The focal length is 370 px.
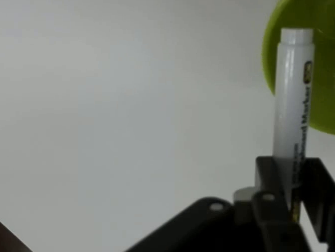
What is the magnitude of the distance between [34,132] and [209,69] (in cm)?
24.6

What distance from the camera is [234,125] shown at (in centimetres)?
32.6

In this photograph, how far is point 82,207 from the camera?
0.534m

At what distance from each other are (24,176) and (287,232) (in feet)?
1.610

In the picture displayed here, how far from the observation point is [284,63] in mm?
145

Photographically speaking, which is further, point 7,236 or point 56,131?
point 7,236

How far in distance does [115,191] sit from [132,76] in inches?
7.48

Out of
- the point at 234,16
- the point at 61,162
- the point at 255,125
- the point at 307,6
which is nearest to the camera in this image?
the point at 307,6

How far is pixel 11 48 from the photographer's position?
0.368 metres

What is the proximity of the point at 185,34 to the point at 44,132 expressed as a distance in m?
0.229

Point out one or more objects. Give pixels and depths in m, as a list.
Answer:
- marker [293,92]: 0.145 m

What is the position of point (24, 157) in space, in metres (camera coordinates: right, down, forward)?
(-0.177, 0.040, 0.496)

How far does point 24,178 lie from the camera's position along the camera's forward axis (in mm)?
538

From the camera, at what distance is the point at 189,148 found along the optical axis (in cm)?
36.8

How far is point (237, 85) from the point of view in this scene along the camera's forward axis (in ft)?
0.972

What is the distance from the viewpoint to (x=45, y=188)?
53.7 cm

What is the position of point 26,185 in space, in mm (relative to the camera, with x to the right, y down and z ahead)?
(-195, 84, 552)

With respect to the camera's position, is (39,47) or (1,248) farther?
(1,248)
